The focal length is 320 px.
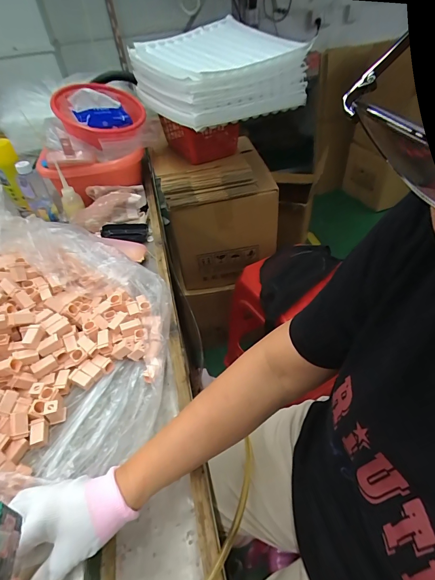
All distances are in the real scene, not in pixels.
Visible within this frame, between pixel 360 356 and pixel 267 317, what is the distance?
0.52 m

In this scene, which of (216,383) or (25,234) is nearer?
(216,383)

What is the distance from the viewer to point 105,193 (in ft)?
2.71

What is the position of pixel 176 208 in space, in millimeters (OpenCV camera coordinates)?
(-110, -220, 869)

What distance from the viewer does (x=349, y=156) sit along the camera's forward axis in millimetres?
1839

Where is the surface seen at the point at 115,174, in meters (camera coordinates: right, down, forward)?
(-0.260, -0.294, 0.824)

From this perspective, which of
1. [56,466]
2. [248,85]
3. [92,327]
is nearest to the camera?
[56,466]

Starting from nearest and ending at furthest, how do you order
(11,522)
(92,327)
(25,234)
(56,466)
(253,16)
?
(11,522)
(56,466)
(92,327)
(25,234)
(253,16)

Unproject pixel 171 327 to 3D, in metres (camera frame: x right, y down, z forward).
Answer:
(-0.080, 0.066, 0.562)

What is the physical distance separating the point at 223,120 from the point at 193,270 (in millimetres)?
466

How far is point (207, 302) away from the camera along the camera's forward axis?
1.12 metres

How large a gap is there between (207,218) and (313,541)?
74.6 centimetres

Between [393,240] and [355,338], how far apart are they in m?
0.09

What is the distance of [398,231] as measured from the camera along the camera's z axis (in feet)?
0.82

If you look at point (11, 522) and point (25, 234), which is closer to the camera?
point (11, 522)

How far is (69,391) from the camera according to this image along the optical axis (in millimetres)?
515

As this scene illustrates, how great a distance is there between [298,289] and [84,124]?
0.66 metres

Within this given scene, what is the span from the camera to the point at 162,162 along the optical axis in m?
0.89

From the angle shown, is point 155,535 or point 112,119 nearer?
point 155,535

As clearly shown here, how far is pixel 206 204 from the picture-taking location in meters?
0.88

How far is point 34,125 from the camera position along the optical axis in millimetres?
1187

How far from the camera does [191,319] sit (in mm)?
1148

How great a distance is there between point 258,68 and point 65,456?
79.7 centimetres
